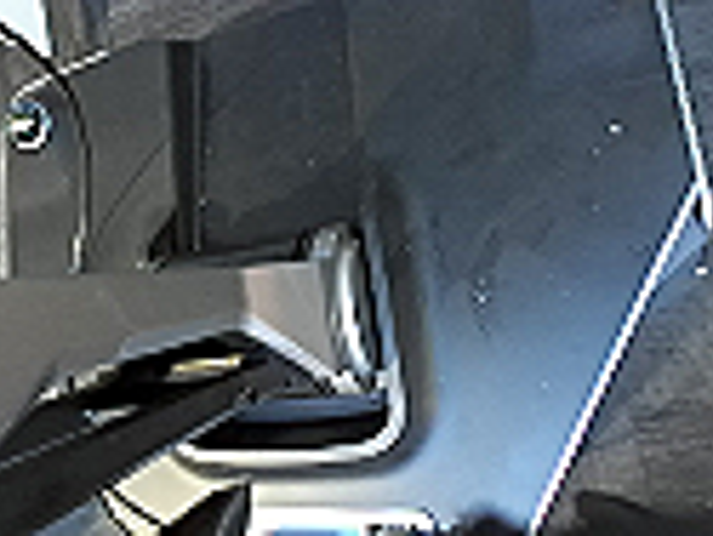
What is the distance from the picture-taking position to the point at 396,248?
401 millimetres

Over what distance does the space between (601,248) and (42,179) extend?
1.776 feet

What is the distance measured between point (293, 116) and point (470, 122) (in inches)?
6.78

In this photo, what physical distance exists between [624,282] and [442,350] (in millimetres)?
135

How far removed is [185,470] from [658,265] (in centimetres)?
40.8

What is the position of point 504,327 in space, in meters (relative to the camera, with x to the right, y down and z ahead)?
(0.109, 0.044, 0.373)

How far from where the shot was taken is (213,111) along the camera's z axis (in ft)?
1.672

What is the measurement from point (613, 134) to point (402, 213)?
0.161 meters

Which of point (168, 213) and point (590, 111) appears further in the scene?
point (168, 213)

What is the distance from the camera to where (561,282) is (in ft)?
1.203

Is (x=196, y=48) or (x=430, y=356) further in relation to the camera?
(x=196, y=48)

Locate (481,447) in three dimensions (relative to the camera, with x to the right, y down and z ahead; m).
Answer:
(0.092, 0.132, 0.369)

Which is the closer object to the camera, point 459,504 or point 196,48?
point 459,504

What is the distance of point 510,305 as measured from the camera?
374mm

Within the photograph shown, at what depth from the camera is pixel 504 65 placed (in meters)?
0.394

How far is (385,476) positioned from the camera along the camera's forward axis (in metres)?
0.386

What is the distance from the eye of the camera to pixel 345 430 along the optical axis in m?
0.396

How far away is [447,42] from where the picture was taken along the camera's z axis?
1.342ft

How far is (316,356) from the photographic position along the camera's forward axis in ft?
0.999

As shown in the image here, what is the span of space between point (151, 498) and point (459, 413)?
0.290 metres

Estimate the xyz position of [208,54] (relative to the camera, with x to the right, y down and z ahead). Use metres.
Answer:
(-0.160, -0.230, 0.528)
